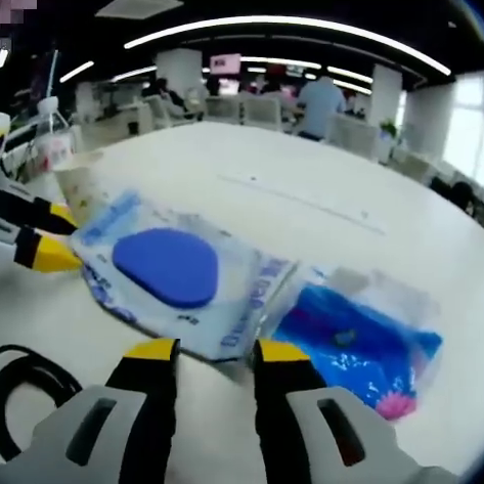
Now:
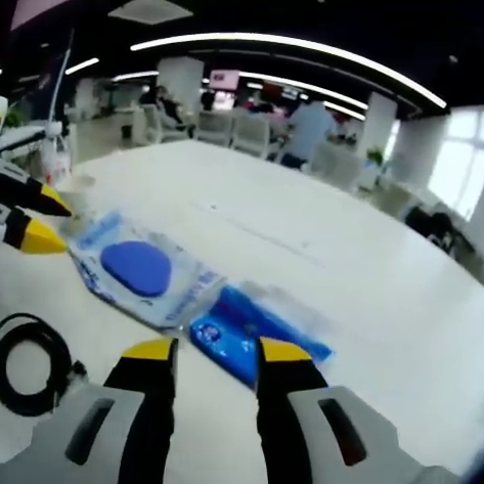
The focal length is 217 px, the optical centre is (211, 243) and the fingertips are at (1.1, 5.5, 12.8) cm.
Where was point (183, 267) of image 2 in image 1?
[235, 258]
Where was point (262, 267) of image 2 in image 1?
[332, 245]
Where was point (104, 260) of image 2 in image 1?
[117, 258]
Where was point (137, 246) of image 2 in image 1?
[163, 234]
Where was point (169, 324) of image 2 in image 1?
[230, 355]
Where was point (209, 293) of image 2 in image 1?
[281, 293]
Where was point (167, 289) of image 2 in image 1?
[216, 293]
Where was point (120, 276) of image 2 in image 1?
[142, 281]
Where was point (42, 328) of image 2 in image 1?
[39, 363]
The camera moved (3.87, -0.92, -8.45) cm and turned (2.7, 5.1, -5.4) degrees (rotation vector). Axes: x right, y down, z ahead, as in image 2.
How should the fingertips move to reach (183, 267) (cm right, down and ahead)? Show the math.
Same point in image 1: (235, 258)
Lens distortion: small
Without the rotation = (235, 258) rotated by (-2.7, -5.1, 5.4) degrees = (214, 269)
Disparity in x = 214 - 183 = 31 px
Pixels from centre = 214 - 211 = 3 px
Depth = (focal length * move right - pixels from centre * move ahead) / disparity = (217 * 3.87 - 3 * (-8.45)) / 31 = (839.79 - (-25.35)) / 31 = 865.14 / 31 = 27.9 cm
Right of the camera = (x - centre x) * depth / focal length = (183 - 211) * 27.9 / 217 = -3.6 cm
Down from the camera = (y - centre y) * depth / focal length = (267 - 243) * 27.9 / 217 = 3.1 cm
From the fingertips = (right, down, depth) - fingertips = (-3.6, 3.1, 27.9) - (1.1, 5.5, 12.8) = (-4.7, -2.4, 15.1) cm
Would closing now pinch that exact spot? no
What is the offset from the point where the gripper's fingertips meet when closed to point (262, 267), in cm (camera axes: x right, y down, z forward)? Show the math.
Same point in image 1: (332, 245)
Lens distortion: too large to triangulate
Depth: about 31.8 cm
Right of the camera = (x - centre x) * depth / focal length = (262 - 211) * 31.8 / 217 = 7.5 cm
Down from the camera = (y - centre y) * depth / focal length = (267 - 243) * 31.8 / 217 = 3.5 cm
From the fingertips = (right, down, depth) - fingertips = (7.5, 3.5, 31.8) - (1.1, 5.5, 12.8) = (6.4, -2.0, 19.0) cm
Would closing now pinch that exact spot? no
